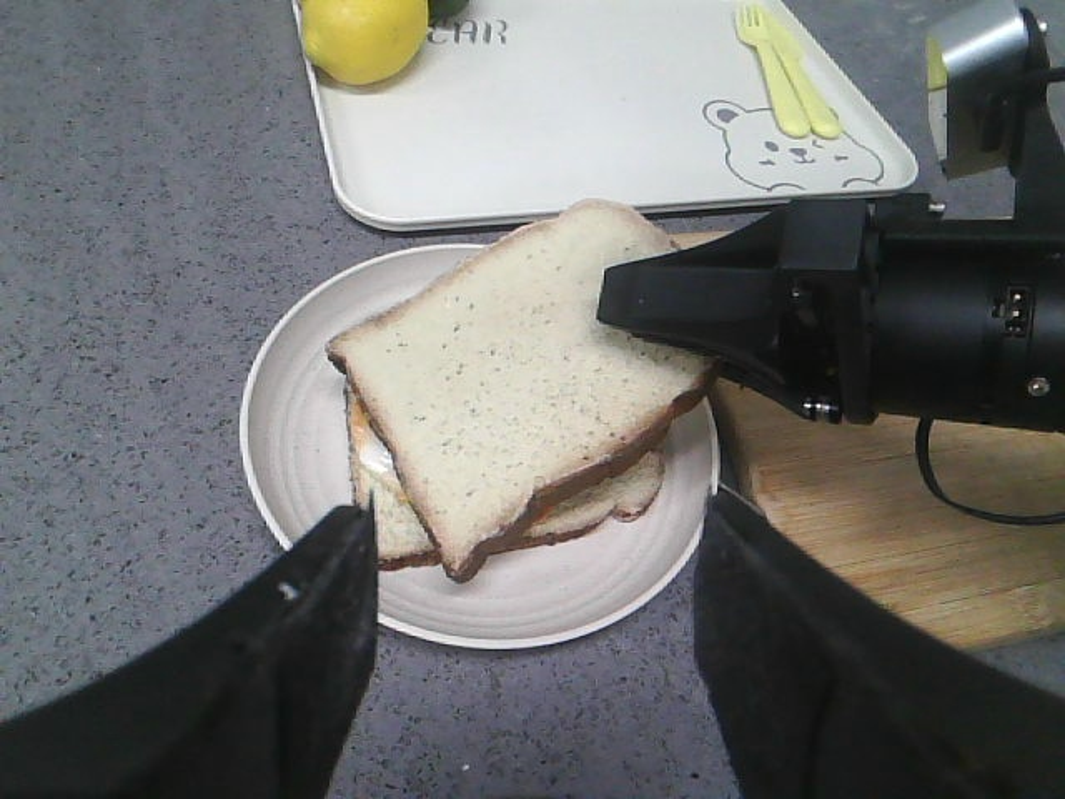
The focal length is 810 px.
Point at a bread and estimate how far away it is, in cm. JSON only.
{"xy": [508, 400], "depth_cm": 30.6}
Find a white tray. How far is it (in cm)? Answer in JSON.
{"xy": [534, 107], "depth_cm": 52.0}
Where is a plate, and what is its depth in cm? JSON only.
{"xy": [544, 595], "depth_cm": 31.8}
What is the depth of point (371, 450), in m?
0.321
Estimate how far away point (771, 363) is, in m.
0.249
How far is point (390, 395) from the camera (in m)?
0.313
